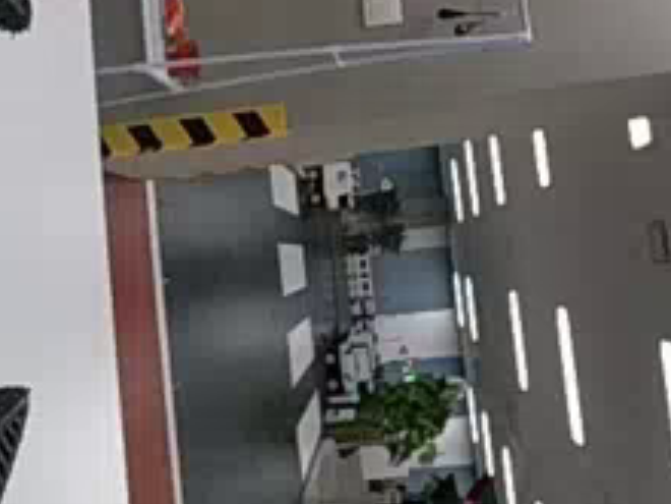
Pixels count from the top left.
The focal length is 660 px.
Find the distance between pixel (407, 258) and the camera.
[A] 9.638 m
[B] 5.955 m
[A]
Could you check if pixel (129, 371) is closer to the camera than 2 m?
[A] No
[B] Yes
[A]
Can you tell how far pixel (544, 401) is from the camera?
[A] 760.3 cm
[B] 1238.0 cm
[A]
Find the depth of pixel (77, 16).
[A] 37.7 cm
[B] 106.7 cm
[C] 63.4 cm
[C]
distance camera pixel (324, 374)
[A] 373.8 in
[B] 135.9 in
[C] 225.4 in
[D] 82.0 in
[A]
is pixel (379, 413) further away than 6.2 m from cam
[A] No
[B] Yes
[B]
